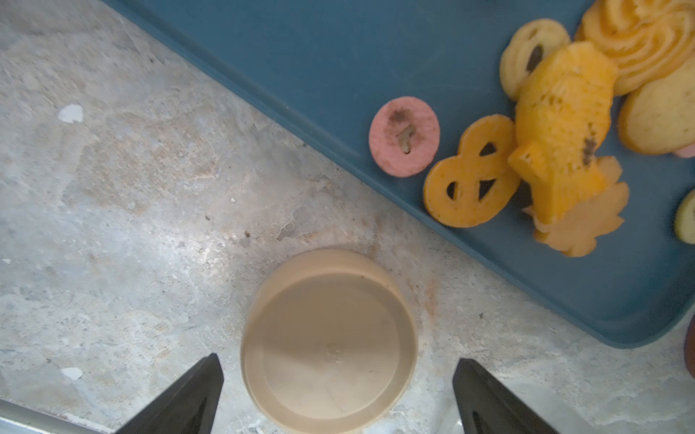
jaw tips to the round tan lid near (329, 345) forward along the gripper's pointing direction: 1.0 cm
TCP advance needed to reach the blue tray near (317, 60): 5.6 cm
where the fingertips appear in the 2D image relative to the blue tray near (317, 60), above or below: below
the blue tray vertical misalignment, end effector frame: 10.1 cm up
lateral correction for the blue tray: 0.9 cm to the left
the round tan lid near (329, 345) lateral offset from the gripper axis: 0.4 cm to the left
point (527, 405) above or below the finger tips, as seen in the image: below
